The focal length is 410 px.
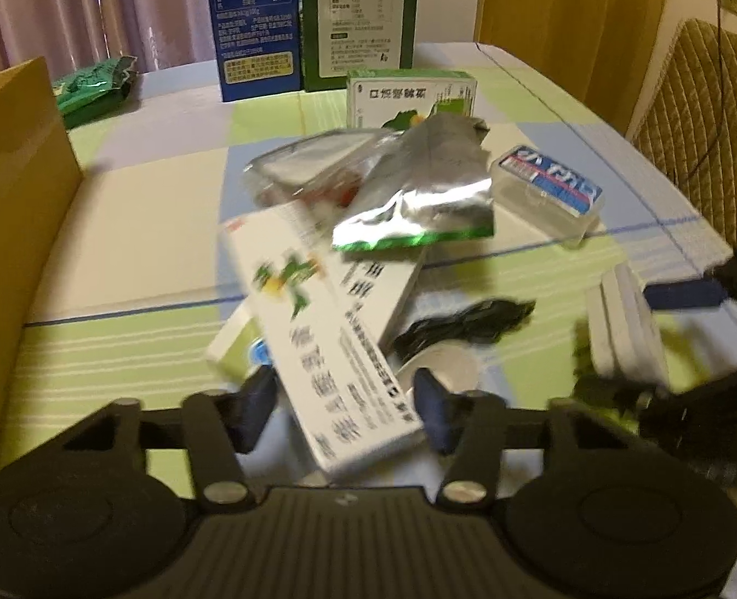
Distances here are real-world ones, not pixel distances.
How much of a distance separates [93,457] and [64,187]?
29.7 cm

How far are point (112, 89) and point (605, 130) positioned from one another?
55.7 centimetres

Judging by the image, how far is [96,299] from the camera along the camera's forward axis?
21.0 centimetres

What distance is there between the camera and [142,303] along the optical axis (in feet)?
0.694

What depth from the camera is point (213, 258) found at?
0.774 feet

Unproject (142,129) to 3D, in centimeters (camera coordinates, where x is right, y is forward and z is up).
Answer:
(-22.7, 33.9, 16.9)

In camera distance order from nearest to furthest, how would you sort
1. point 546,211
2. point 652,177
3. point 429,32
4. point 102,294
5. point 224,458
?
point 224,458 < point 102,294 < point 546,211 < point 652,177 < point 429,32

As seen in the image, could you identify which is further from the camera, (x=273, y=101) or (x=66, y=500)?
(x=273, y=101)

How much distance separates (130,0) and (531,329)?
1.345 meters

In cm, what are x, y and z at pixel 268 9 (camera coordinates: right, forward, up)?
(-9.3, 31.0, 27.7)

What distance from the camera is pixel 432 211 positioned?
7.59 inches

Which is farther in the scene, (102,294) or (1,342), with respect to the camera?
(102,294)

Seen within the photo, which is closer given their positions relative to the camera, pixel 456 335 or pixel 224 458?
pixel 224 458

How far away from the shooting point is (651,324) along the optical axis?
16.3 centimetres

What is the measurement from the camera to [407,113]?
319 millimetres

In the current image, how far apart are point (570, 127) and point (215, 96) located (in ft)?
1.272

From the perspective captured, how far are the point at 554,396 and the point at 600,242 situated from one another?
0.139 m

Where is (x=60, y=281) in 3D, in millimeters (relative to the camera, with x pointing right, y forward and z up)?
(-204, 216, 9)

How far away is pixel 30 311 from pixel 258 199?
0.173 metres

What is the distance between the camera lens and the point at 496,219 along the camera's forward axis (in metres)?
0.271

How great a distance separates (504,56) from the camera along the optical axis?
0.516 metres

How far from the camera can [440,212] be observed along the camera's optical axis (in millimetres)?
192

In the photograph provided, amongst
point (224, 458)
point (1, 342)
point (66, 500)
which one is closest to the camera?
point (66, 500)
